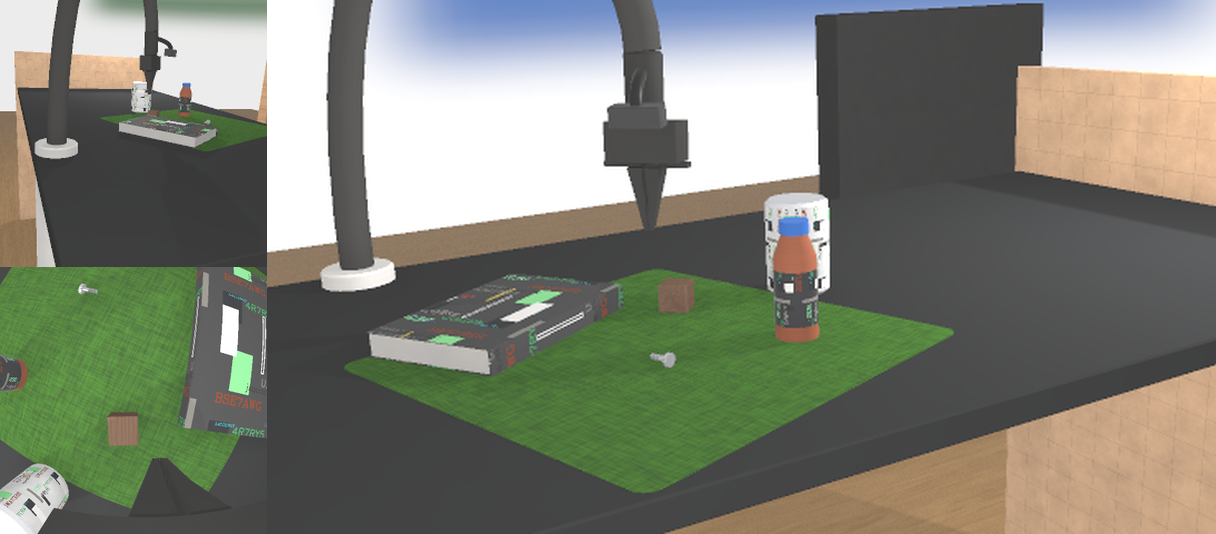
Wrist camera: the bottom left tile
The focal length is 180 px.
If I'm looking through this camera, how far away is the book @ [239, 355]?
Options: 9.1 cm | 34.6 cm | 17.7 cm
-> 17.7 cm
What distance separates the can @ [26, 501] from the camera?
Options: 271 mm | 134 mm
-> 134 mm
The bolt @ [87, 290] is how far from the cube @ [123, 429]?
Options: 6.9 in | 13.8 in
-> 6.9 in
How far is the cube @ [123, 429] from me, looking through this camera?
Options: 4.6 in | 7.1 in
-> 7.1 in
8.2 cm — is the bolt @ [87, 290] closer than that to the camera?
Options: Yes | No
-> No
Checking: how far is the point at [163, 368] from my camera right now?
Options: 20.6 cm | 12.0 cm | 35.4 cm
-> 20.6 cm
